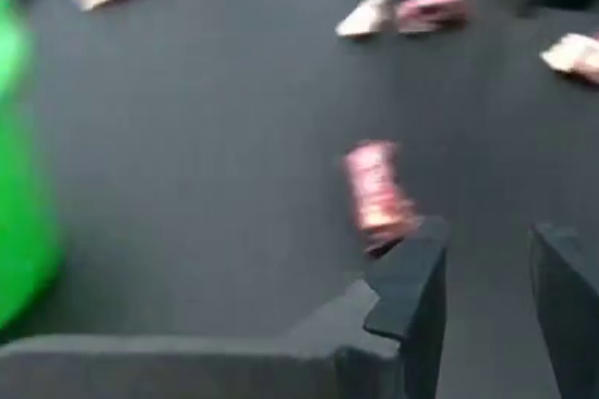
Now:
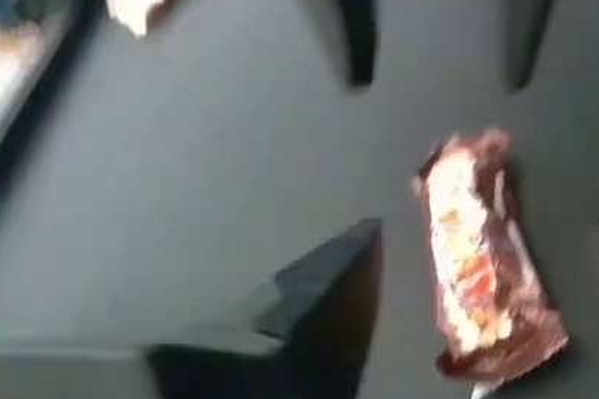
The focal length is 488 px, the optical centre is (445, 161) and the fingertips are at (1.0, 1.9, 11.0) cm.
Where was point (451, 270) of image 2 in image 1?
[369, 191]
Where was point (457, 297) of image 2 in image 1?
[371, 202]
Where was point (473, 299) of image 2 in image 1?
[381, 205]
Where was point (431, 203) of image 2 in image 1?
[357, 163]
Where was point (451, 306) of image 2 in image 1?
[366, 205]
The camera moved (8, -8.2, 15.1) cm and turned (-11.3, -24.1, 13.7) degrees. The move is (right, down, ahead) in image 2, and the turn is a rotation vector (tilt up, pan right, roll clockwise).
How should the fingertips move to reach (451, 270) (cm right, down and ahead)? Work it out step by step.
In image 1: (369, 191)
Lens distortion: small
Without the rotation = (369, 191) rotated by (11.3, 24.1, -13.7) degrees = (575, 86)
Parallax in y = 86 - 270 = -184 px
Pixels from centre = 86 - 161 = -75 px
Depth = (focal length * move down - pixels from centre * move ahead) / parallax = (488 * (-8.2) - (-75) * 15.1) / (-184) = (-4001.6 - (-1132.5)) / (-184) = -2869.1 / (-184) = 15.6 cm
Right of the camera = (x - centre x) * depth / focal length = (451 - 445) * 15.6 / 488 = 0.2 cm
Down from the camera = (y - centre y) * depth / focal length = (270 - 161) * 15.6 / 488 = 3.5 cm
Offset = (right, down, depth) - fingertips = (0.2, 3.5, 15.6) - (1.0, 1.9, 11.0) = (-0.8, 1.6, 4.6) cm
Would closing now pinch that exact spot? no
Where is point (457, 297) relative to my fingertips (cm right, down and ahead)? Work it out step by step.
In image 1: (371, 202)
Lens distortion: small
Without the rotation = (371, 202) rotated by (11.3, 24.1, -13.7) degrees = (579, 96)
Parallax in y = 96 - 297 = -201 px
Pixels from centre = 96 - 161 = -65 px
Depth = (focal length * move down - pixels from centre * move ahead) / parallax = (488 * (-8.2) - (-65) * 15.1) / (-201) = (-4001.6 - (-981.5)) / (-201) = -3020.1 / (-201) = 15.0 cm
Right of the camera = (x - centre x) * depth / focal length = (457 - 445) * 15.0 / 488 = 0.4 cm
Down from the camera = (y - centre y) * depth / focal length = (297 - 161) * 15.0 / 488 = 4.2 cm
Offset = (right, down, depth) - fingertips = (0.4, 4.2, 15.0) - (1.0, 1.9, 11.0) = (-0.6, 2.3, 4.0) cm
Would closing now pinch that exact spot? no
